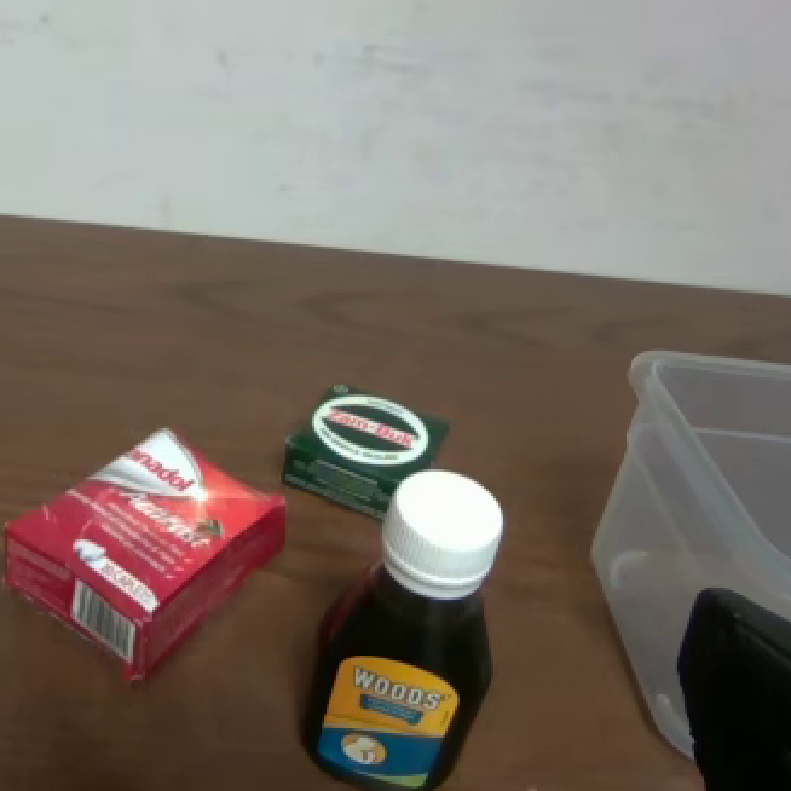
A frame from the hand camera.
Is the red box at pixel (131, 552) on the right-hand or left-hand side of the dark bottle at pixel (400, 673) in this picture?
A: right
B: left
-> B
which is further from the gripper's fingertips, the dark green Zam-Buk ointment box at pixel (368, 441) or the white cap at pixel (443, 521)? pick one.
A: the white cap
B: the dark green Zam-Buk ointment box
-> B
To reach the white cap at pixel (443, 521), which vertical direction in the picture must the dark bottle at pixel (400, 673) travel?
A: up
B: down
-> A
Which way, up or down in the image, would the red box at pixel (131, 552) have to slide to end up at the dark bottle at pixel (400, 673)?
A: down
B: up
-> A
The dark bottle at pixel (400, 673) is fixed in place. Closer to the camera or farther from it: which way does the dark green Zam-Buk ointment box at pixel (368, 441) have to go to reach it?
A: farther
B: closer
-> B
